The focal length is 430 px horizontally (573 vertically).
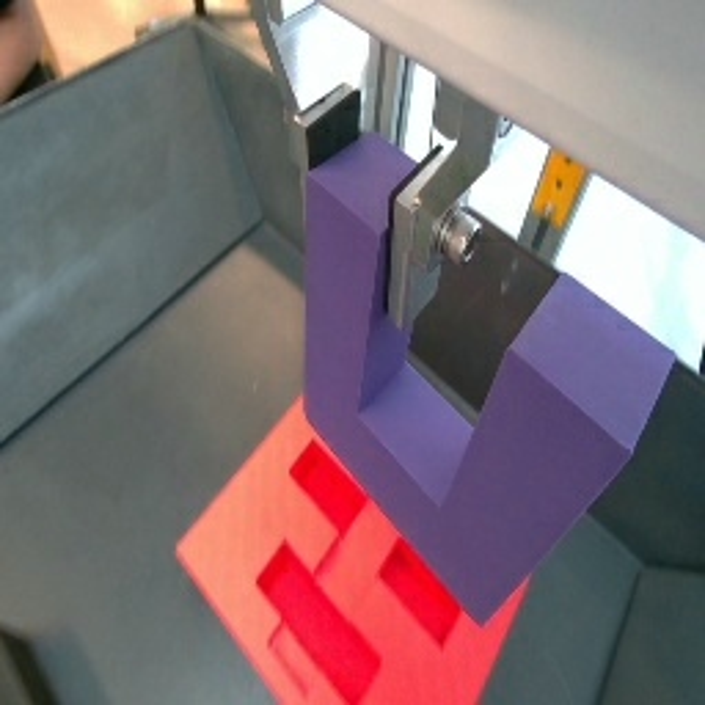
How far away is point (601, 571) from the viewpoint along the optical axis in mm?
408

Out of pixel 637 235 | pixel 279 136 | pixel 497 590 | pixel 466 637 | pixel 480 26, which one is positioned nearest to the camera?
pixel 480 26

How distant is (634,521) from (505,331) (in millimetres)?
180

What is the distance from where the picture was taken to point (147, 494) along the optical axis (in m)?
0.422

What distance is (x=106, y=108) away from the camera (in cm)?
49.5

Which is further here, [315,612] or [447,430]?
[315,612]

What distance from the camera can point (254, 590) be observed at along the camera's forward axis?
13.26 inches

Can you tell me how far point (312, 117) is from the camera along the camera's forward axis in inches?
4.99

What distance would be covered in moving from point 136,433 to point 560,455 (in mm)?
443

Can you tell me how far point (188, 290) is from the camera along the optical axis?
541 millimetres

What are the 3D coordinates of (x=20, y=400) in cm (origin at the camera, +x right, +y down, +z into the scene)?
(-33.7, 3.8, 44.2)

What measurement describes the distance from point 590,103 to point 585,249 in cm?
40.6

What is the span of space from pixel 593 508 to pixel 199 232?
0.509m

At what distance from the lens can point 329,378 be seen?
0.572 feet

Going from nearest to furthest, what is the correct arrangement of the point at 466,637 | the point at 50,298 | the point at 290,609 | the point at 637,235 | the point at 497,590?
the point at 497,590
the point at 466,637
the point at 290,609
the point at 637,235
the point at 50,298

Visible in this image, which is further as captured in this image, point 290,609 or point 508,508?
point 290,609

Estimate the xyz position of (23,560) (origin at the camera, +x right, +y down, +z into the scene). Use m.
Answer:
(-0.294, 0.143, 0.389)

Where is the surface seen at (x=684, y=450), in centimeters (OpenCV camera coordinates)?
(28.7, 6.3, 36.0)

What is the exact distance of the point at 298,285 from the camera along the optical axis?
552 mm

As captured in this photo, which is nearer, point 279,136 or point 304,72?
point 304,72

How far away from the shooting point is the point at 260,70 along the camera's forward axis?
51.7 centimetres

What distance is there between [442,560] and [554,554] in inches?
12.09
